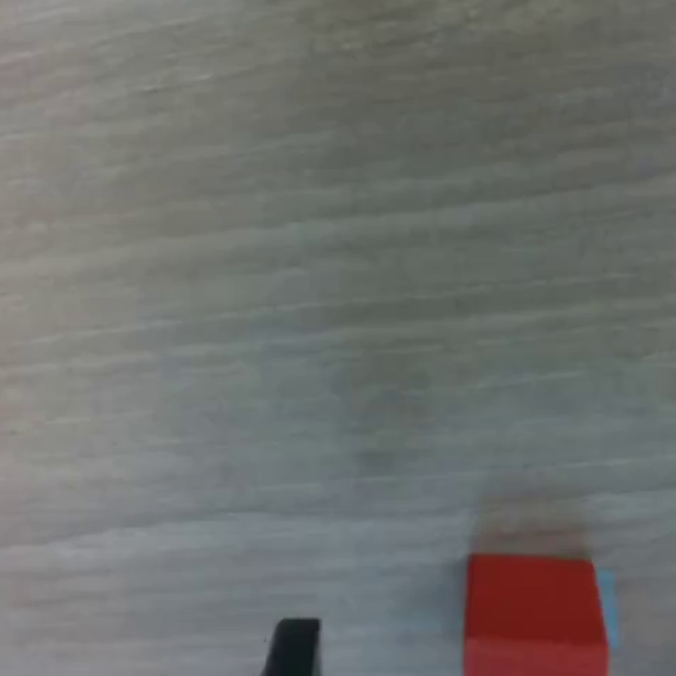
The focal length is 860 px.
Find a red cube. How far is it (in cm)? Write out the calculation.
Position in the image: (535, 623)
Edge pixels: (466, 615), (603, 615)
Apparent size = 603 - 466 = 137 px
Actual size ~ 2.5 cm
Distance from the camera = focal length * actual size / apparent size = 860 * 2.5 / 137 = 15.7 cm
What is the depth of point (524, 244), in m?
0.153
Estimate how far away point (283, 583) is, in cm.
18.5
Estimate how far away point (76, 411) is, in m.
0.178
